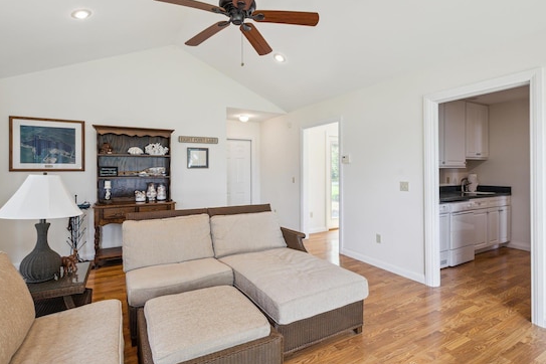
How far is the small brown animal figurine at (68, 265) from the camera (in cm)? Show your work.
Endpoints: (69, 255), (69, 274)
Actual size ~ 13.3 cm
Size in pixels = 274 - 255 = 19 px
Focal length ~ 290 px
Depth = focal length * actual size / size in pixels = 290 * 13.3 / 19 = 203.0 cm
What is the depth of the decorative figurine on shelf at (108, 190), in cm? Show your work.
Endpoints: (107, 180), (107, 200)
Actual size ~ 29.5 cm
Size in pixels = 200 - 180 = 20 px
Depth = focal length * actual size / size in pixels = 290 * 29.5 / 20 = 427.8 cm
